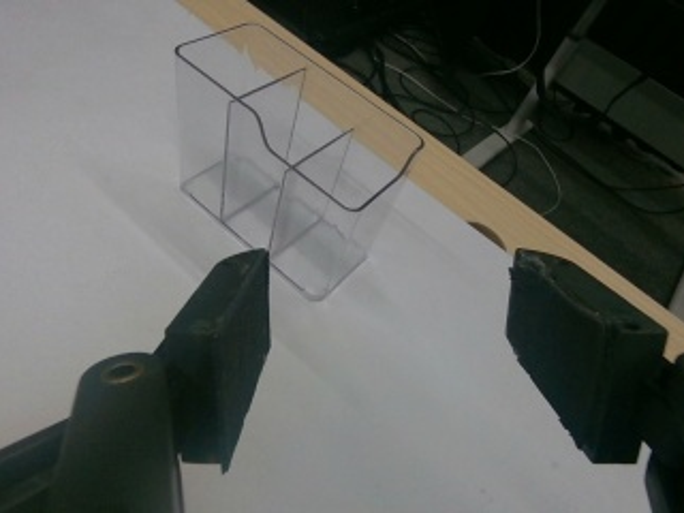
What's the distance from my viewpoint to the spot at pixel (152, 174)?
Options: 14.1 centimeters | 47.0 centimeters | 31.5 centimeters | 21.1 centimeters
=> 31.5 centimeters
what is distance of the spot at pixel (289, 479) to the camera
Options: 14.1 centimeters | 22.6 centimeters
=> 22.6 centimeters
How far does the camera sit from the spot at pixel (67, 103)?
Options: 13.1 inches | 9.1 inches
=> 13.1 inches
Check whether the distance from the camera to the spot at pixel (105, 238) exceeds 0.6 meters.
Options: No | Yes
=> No
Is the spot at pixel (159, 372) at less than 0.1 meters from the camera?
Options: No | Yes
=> Yes
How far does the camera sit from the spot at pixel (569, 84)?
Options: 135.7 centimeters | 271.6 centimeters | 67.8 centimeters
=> 135.7 centimeters
